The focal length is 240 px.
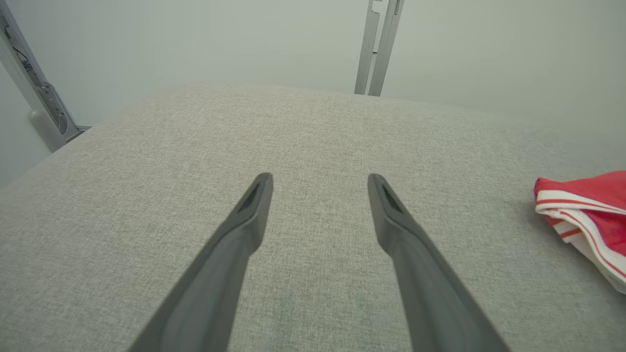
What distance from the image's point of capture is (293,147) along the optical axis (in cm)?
27.5

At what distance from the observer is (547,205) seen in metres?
0.190

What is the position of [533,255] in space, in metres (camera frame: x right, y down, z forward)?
(0.179, 0.072, 0.184)

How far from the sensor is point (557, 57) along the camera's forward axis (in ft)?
1.958

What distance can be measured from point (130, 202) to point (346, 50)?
2.029 ft

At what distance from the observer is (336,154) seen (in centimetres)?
26.9

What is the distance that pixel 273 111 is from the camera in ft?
1.128

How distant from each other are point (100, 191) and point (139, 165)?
0.041m

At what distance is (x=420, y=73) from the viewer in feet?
2.197

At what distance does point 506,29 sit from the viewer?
57.5cm

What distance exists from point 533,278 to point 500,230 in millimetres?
43

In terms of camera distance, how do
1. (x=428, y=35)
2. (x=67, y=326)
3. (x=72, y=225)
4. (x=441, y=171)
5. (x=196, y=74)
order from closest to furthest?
(x=67, y=326)
(x=72, y=225)
(x=441, y=171)
(x=428, y=35)
(x=196, y=74)

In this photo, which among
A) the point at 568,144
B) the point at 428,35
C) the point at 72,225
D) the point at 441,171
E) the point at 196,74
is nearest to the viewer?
the point at 72,225

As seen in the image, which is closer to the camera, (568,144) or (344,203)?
(344,203)

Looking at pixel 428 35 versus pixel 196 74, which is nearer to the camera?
pixel 428 35

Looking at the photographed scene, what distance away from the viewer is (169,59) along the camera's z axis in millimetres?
696

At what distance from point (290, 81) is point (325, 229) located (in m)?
0.604

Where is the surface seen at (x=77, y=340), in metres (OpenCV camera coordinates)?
(-0.143, 0.105, 0.133)

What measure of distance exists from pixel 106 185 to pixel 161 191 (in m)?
0.059

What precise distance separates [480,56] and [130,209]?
2.653 ft

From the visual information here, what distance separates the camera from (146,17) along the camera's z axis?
63.1cm

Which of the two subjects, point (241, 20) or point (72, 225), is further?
point (241, 20)

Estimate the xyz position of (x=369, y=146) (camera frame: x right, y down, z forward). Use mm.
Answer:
(68, -25, 284)
